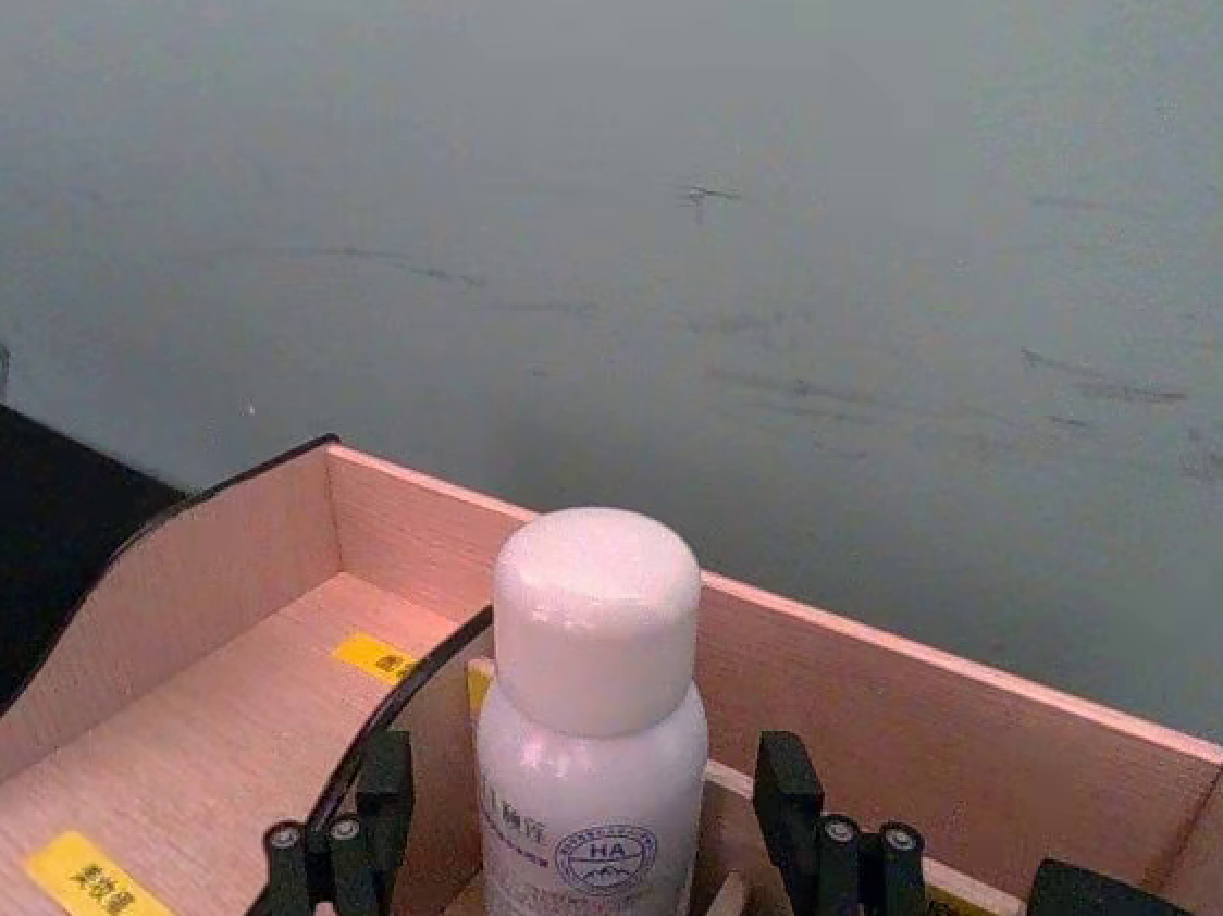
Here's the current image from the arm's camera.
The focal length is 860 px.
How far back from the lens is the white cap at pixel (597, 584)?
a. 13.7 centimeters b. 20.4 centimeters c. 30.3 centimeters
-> a
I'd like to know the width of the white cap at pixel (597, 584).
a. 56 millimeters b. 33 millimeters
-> b
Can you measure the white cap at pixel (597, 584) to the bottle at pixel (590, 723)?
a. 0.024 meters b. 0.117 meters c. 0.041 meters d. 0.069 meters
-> a
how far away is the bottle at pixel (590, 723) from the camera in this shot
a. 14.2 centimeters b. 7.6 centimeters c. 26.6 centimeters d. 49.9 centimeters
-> a
